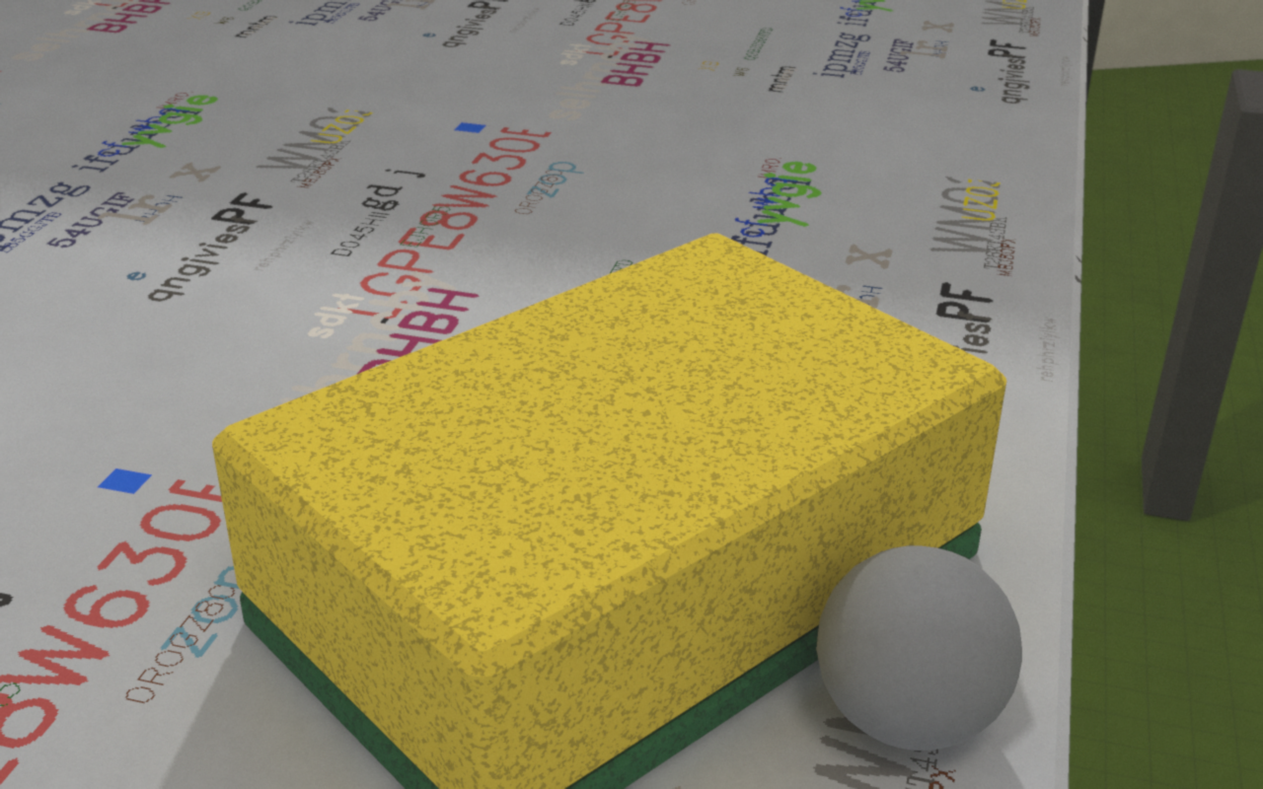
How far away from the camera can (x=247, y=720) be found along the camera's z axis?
19.8cm

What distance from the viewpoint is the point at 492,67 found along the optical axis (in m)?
0.418

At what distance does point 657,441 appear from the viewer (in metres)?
0.195

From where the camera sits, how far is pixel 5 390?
0.883 ft

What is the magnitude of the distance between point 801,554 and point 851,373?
3.1cm

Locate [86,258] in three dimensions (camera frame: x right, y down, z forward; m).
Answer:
(-0.118, -0.029, 0.314)

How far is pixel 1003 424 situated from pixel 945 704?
9.3 cm

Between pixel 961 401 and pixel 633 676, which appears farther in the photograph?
pixel 961 401

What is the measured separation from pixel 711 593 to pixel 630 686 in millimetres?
15

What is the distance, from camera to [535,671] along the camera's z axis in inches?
6.46

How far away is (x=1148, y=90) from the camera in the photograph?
2870 mm

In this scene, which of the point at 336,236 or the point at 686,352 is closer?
the point at 686,352

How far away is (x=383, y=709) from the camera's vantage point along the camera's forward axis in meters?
0.183

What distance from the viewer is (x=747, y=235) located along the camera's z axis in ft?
1.070

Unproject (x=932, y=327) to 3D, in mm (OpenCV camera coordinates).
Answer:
(60, -13, 291)

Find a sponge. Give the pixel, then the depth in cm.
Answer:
[598,514], 18.1 cm

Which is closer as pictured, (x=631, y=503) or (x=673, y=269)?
(x=631, y=503)

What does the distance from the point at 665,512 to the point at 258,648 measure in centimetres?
6.9
